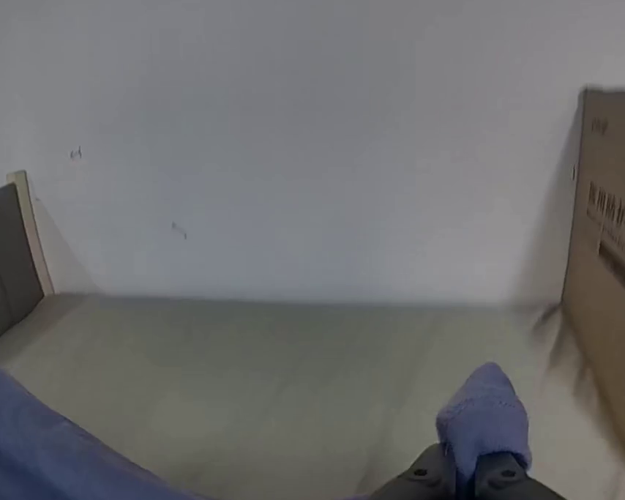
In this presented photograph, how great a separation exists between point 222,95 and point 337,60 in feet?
0.877

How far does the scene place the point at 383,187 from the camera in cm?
87.0

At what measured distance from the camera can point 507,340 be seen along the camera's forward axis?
2.341ft

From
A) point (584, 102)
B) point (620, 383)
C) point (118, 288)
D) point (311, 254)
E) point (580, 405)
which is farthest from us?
point (118, 288)

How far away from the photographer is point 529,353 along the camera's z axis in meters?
0.661

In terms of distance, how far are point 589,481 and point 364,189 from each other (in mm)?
693

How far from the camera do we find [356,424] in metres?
0.573

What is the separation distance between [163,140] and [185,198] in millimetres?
148

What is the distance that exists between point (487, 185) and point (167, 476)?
780mm

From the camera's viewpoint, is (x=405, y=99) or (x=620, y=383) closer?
(x=620, y=383)

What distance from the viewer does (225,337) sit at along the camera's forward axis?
0.868m

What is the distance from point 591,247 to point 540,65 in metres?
0.381

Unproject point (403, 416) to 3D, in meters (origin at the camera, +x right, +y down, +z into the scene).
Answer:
(0.123, 0.245, 0.571)

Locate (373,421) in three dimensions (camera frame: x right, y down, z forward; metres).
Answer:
(0.079, 0.249, 0.575)

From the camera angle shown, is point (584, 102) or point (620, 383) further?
point (584, 102)

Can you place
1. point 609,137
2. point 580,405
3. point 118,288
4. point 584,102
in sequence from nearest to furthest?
1. point 580,405
2. point 609,137
3. point 584,102
4. point 118,288

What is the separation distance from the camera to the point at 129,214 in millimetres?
1081

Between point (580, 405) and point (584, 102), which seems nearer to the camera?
point (580, 405)

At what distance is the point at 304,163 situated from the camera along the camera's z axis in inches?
35.53

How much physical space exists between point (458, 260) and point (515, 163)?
24.8cm

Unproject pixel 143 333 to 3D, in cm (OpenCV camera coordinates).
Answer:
(-39.6, 17.7, 92.0)

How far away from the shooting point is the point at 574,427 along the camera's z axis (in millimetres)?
473

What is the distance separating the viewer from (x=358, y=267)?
949 mm
